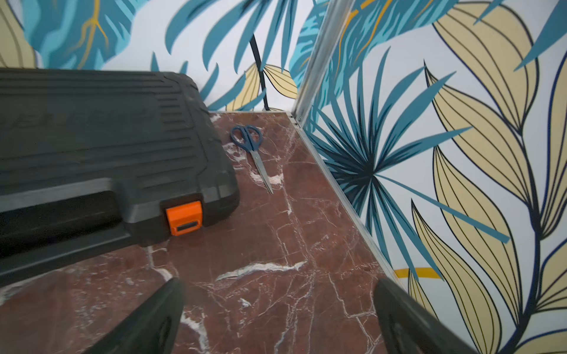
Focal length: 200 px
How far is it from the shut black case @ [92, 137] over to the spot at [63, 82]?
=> 11.8cm
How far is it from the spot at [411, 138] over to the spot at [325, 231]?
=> 20.2cm
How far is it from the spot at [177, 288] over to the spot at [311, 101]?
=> 52.7cm
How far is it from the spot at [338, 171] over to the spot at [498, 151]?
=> 27.5cm
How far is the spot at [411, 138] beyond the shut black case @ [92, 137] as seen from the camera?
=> 9.0cm
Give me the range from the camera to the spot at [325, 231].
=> 34.3cm
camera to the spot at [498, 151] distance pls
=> 24.2cm
